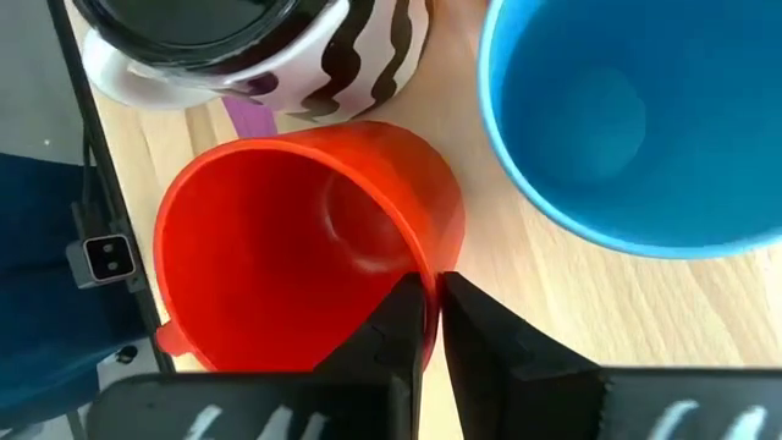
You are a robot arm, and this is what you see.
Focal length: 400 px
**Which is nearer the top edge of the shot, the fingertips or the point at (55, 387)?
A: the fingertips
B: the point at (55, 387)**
A: the fingertips

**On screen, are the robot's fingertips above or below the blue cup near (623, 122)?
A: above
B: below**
B: below

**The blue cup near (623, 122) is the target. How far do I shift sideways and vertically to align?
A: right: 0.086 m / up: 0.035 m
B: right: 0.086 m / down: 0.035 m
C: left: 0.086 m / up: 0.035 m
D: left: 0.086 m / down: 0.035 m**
A: right: 0.086 m / up: 0.035 m

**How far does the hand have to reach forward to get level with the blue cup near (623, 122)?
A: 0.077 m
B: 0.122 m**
A: 0.077 m

